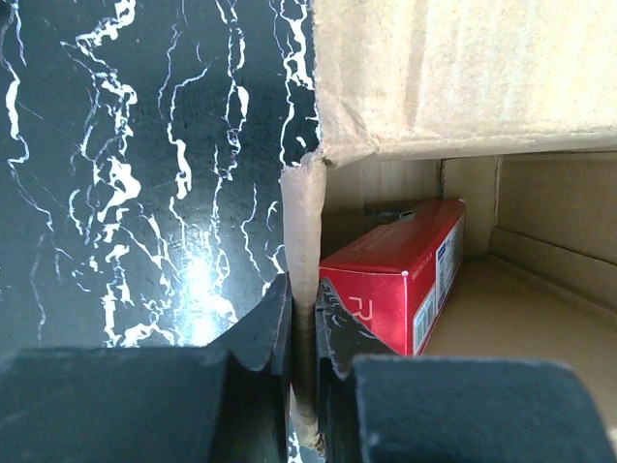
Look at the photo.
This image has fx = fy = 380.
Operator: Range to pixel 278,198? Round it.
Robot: 0.35 m
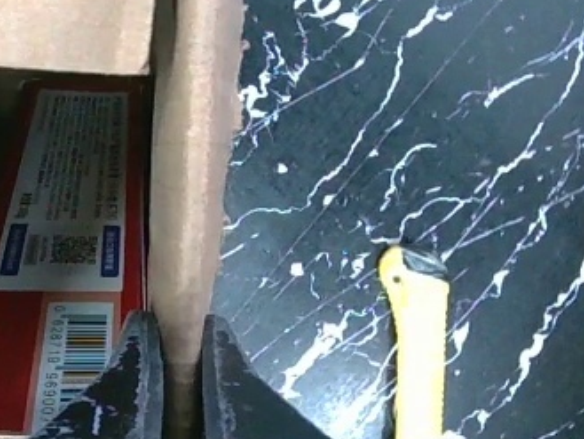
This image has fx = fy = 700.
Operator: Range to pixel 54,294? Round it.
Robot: 0.17 m
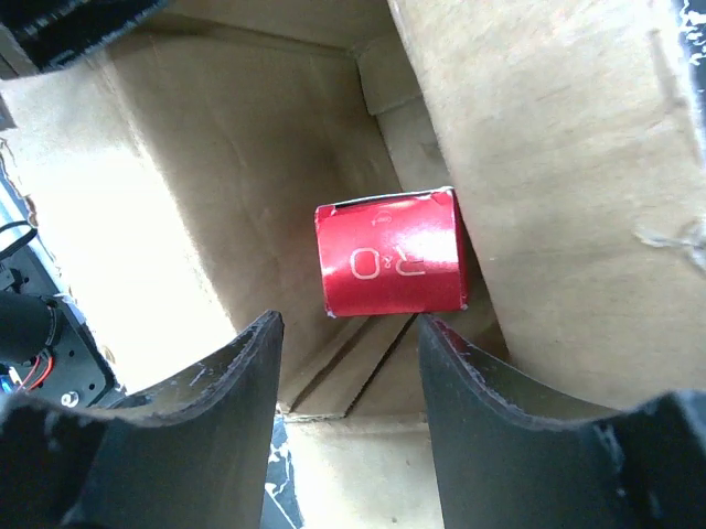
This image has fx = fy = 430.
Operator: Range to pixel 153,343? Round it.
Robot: 0.16 m
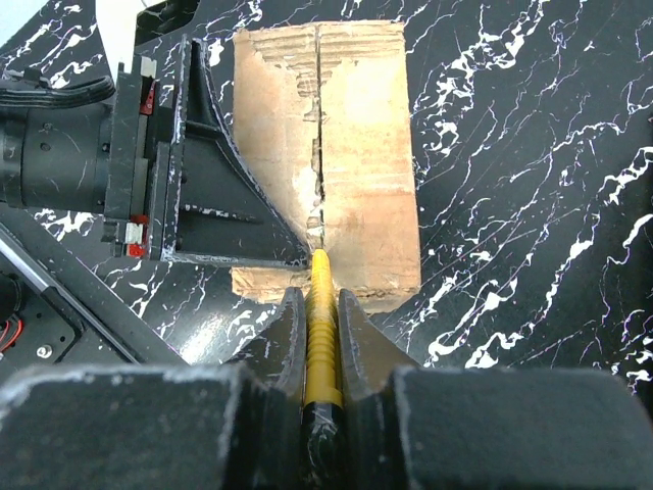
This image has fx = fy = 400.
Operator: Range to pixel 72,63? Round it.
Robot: 0.51 m
